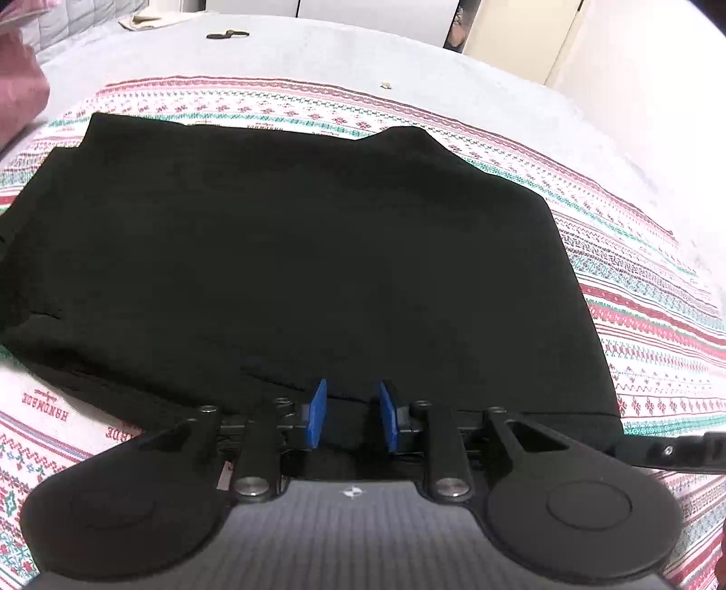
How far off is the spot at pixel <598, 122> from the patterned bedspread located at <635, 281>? roughly 1.887 meters
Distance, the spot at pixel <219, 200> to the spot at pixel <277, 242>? roughly 0.051 meters
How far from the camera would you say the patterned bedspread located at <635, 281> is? roughly 0.303 meters
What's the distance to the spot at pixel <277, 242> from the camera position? roughly 0.188 meters
